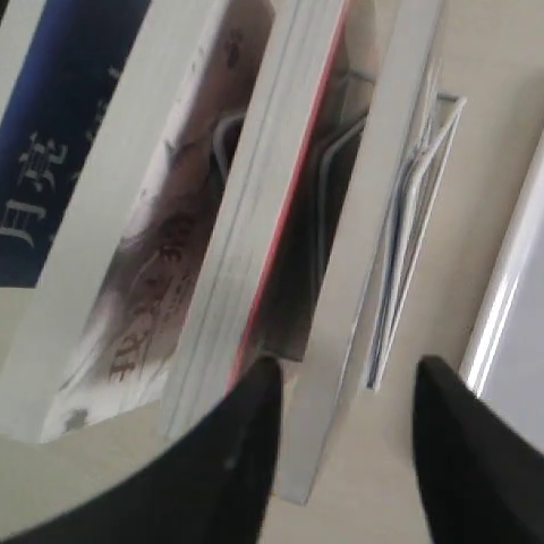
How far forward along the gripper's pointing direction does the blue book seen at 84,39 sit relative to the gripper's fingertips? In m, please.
0.079 metres.
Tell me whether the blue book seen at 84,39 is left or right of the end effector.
Left.
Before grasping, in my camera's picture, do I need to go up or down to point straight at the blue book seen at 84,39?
Up.
